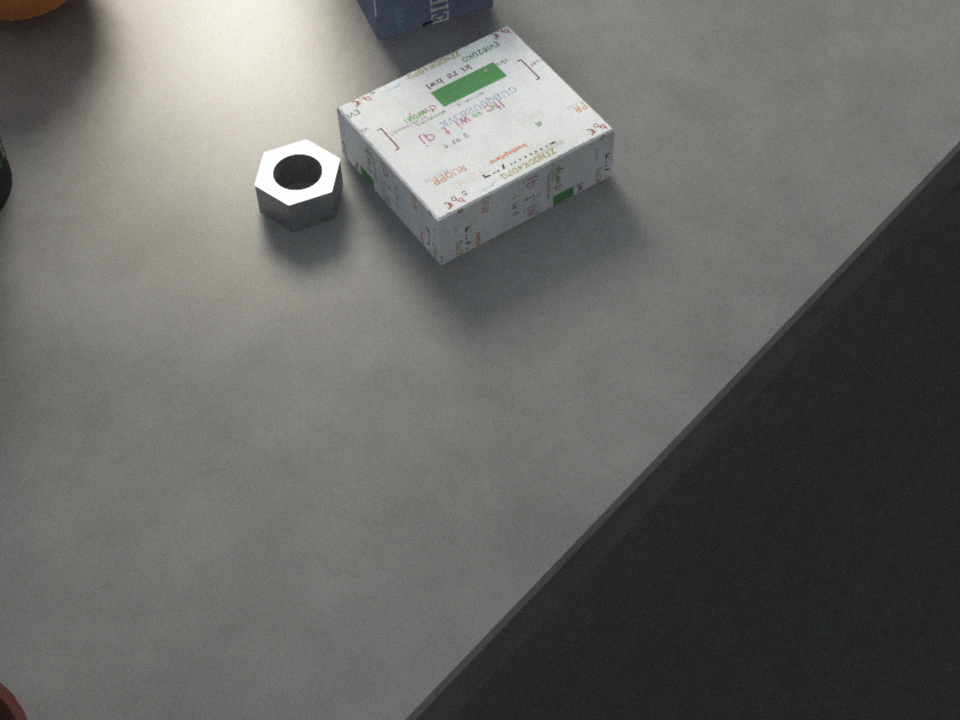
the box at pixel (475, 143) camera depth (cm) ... 75
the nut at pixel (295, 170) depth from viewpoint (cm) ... 77
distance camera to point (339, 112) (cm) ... 76
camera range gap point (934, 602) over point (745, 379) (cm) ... 84
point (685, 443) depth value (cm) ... 70
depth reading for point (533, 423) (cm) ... 70
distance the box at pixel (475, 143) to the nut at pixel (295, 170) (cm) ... 8
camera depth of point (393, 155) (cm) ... 75
